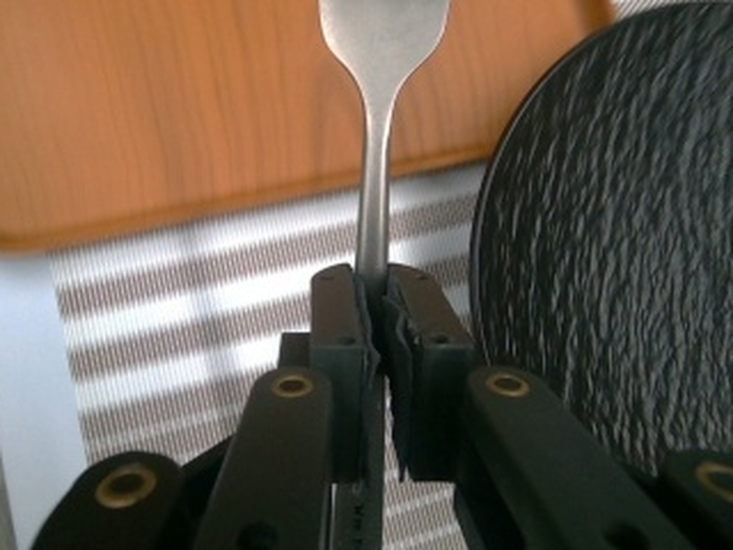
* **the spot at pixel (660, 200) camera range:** 20.3 cm
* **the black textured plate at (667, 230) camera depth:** 20.3 cm
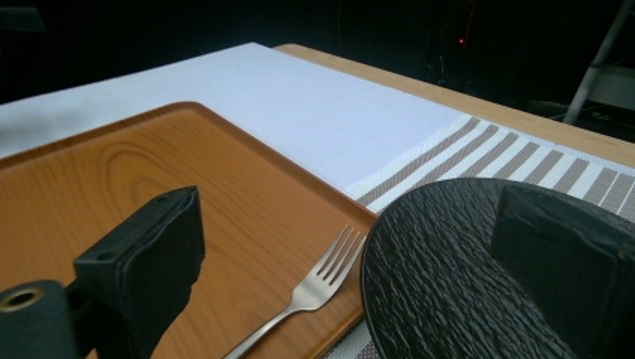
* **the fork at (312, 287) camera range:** 21.8 cm
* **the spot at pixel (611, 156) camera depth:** 34.3 cm
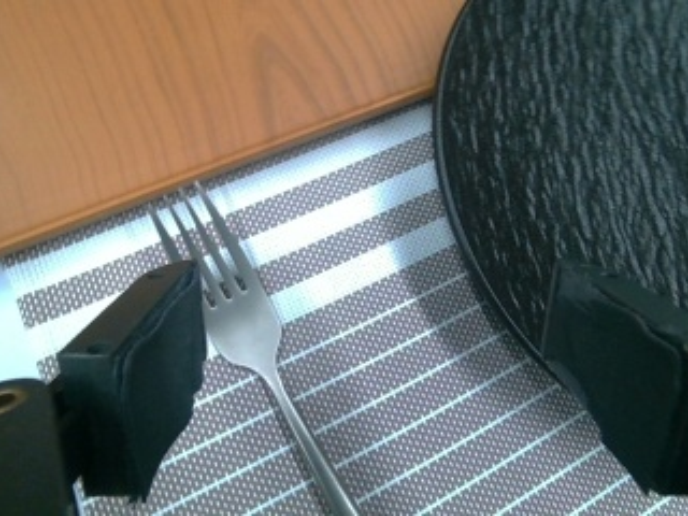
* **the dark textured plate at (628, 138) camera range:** 18.7 cm
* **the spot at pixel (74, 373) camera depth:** 6.3 cm
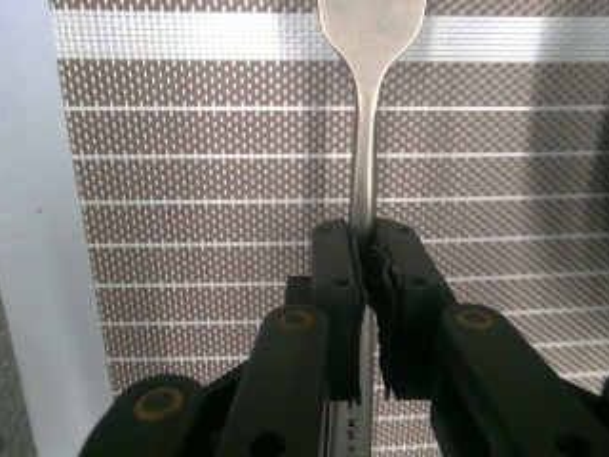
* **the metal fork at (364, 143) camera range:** 10.0 cm
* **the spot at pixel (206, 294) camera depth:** 13.0 cm
